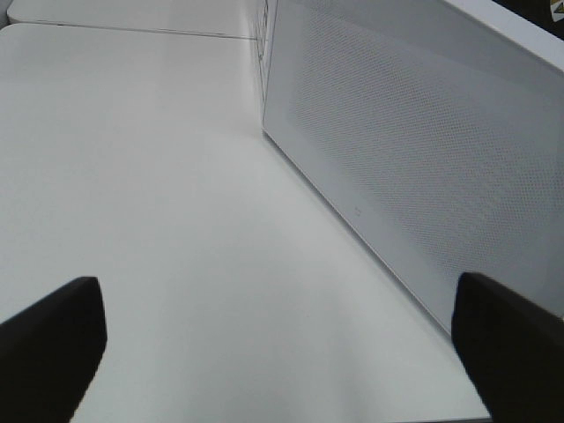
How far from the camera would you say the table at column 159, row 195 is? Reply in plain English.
0.47 m, roughly.
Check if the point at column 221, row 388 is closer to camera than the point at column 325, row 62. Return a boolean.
True
